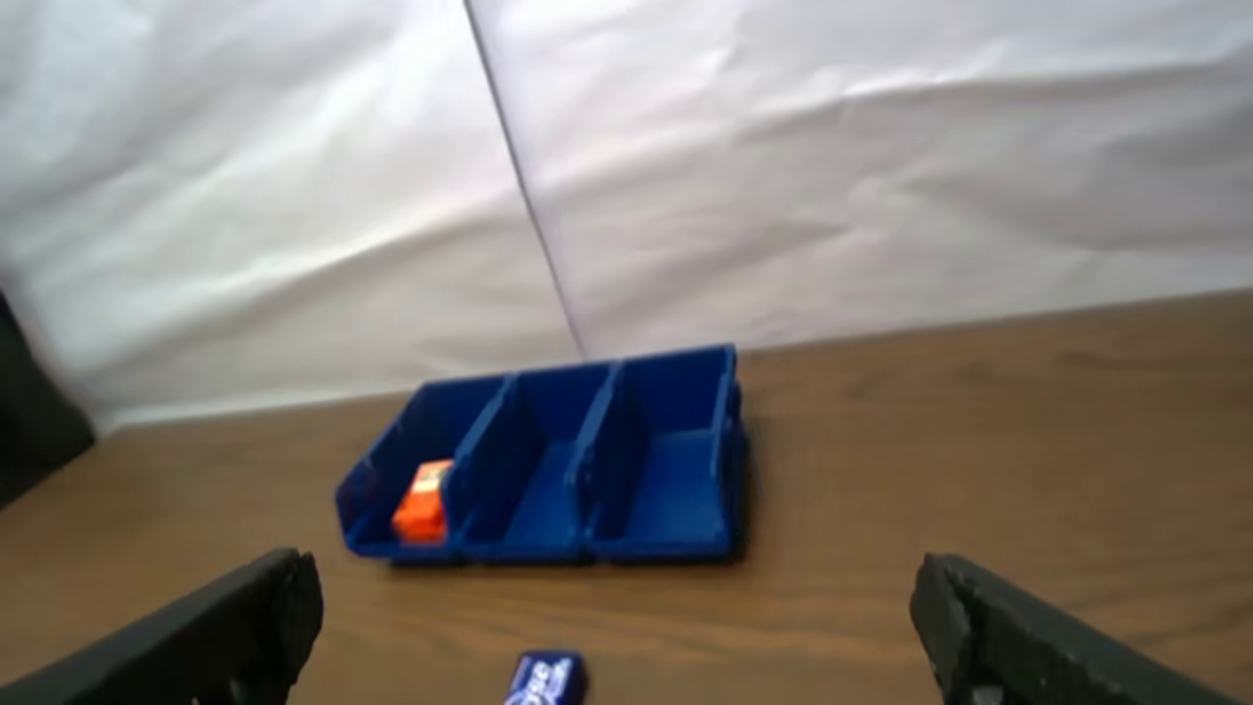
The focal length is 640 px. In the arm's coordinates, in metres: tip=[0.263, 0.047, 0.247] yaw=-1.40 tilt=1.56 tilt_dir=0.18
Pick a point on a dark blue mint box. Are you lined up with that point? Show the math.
Dark blue mint box: pixel (551, 676)
Going straight down, the gripper lands: below the image
Gap right in the image ≈ -0.114 m
Gap up in the image ≈ 0.153 m
Image right, in the arm's axes = (cos(yaw), sin(yaw)) = (cos(-1.40), sin(-1.40)) = (0.170, -0.985)
Image up, in the arm's axes = (-sin(yaw), cos(yaw)) = (0.985, 0.170)
Move = gap right × image right + gap up × image up = -0.114 × (0.170, -0.985) + 0.153 × (0.985, 0.170) = (0.131, 0.138) m
Target = tip + move = (0.263, 0.047) + (0.131, 0.138) = (0.394, 0.185) m
Distance to move = √(0.131² + 0.138²) = 0.190 m
Lined up (within 0.02 m)? 0.190 ≥ 0.02, so no
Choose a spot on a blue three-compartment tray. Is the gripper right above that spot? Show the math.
Blue three-compartment tray: pixel (598, 447)
Going straight down, the gripper lands: below the image
Gap right in the image ≈ -0.079 m
Gap up in the image ≈ 0.293 m
Image right, in the arm's axes = (cos(yaw), sin(yaw)) = (cos(-1.40), sin(-1.40)) = (0.170, -0.985)
Image up, in the arm's axes = (-sin(yaw), cos(yaw)) = (0.985, 0.170)
Move = gap right × image right + gap up × image up = -0.079 × (0.170, -0.985) + 0.293 × (0.985, 0.170) = (0.275, 0.128) m
Target = tip + move = (0.263, 0.047) + (0.275, 0.128) = (0.538, 0.175) m
Distance to move = √(0.275² + 0.128²) = 0.303 m
Lined up (within 0.02 m)? 0.303 ≥ 0.02, so no
